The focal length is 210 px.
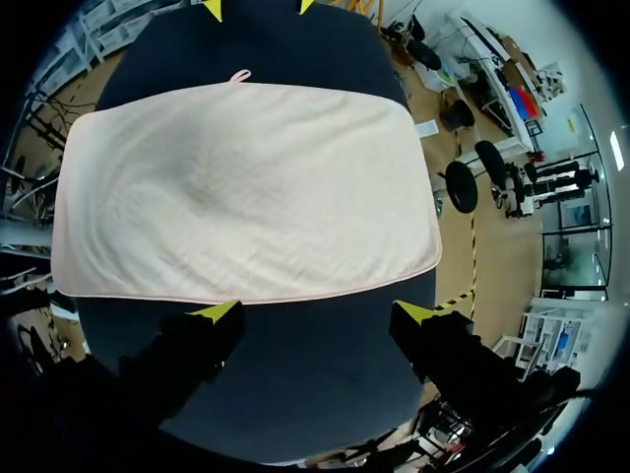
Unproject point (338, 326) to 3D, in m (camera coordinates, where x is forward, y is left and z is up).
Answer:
(0.285, -0.027, -0.137)

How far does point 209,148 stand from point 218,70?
177 millimetres

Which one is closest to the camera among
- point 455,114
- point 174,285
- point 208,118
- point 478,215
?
point 174,285

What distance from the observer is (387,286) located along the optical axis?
0.312 m

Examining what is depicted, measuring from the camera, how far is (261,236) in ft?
0.870

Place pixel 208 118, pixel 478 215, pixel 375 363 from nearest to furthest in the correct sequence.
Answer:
pixel 208 118 < pixel 375 363 < pixel 478 215

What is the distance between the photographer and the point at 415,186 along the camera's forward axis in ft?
1.122

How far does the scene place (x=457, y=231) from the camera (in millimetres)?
1354

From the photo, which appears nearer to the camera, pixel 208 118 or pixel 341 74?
pixel 208 118

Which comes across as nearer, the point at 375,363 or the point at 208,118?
the point at 208,118

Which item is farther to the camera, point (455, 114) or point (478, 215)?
point (478, 215)

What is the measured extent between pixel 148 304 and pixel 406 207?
43.9 centimetres

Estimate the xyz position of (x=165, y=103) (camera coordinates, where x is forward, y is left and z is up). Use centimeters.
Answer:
(22.9, 26.6, 22.5)

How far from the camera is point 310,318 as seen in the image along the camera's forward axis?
27.5 centimetres

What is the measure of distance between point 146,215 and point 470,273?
76.20 inches

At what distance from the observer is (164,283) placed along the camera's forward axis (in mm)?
219

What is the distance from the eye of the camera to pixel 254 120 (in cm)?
27.5

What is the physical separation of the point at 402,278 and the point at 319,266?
0.143 meters

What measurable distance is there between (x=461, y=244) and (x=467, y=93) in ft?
6.490

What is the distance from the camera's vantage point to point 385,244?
0.314 m

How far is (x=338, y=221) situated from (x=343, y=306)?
0.125m

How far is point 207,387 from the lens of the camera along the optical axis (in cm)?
22.1

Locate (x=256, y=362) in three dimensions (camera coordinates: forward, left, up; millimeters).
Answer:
(249, 92, -185)
